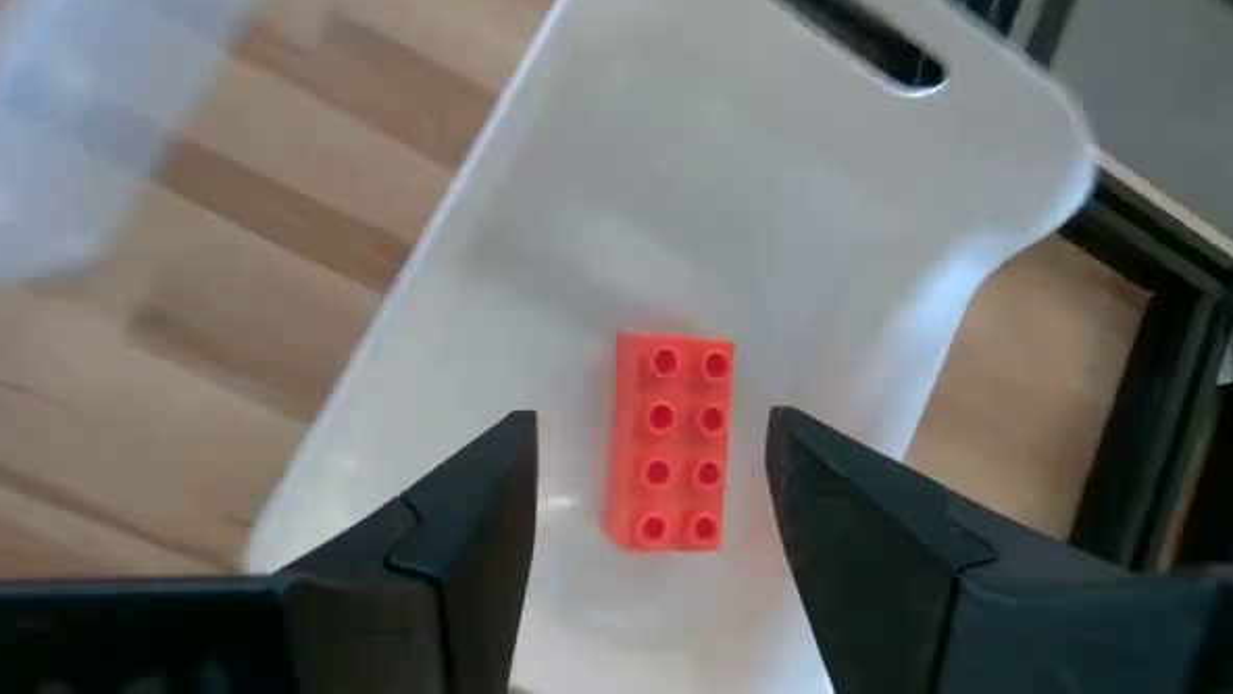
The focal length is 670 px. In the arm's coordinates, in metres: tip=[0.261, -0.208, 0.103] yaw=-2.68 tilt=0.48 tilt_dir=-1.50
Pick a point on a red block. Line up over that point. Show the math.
Red block: pixel (671, 444)
Going straight down, the gripper lands at: (559, 404)
Error right in the image: about 0.029 m
Error up in the image: about -0.011 m
Image right, in the arm's axes = (cos(yaw), sin(yaw)) = (cos(-2.68), sin(-2.68)) = (-0.895, -0.445)
Image up, in the arm's axes = (-sin(yaw), cos(yaw)) = (0.445, -0.895)
Move = error right * image right + error up * image up = 0.029 * (-0.895, -0.445) + (-0.011) * (0.445, -0.895) = (-0.031, -0.003) m
Target = tip + move = (0.261, -0.208) + (-0.031, -0.003) = (0.230, -0.211) m
Distance to move = sqrt((-0.031)^2 + (-0.003)^2) = 0.031 m
Lined up to begin with (within 0.02 m)? 0.031 >= 0.02, so no
